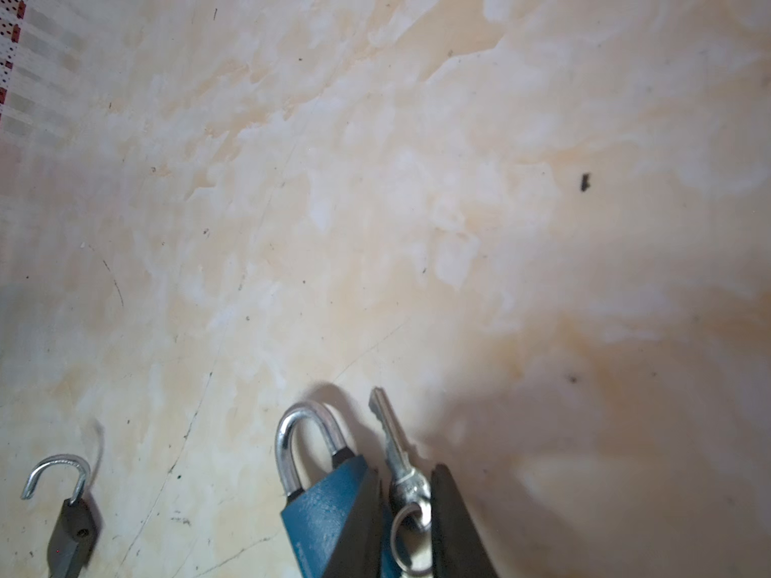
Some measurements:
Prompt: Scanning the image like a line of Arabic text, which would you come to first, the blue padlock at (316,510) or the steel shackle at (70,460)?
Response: The blue padlock.

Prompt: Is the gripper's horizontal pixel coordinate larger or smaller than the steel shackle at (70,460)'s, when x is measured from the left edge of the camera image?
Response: Larger.

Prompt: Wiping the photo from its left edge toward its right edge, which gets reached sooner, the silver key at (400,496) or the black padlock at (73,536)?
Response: The black padlock.

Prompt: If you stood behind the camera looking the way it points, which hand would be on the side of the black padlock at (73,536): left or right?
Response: Left.

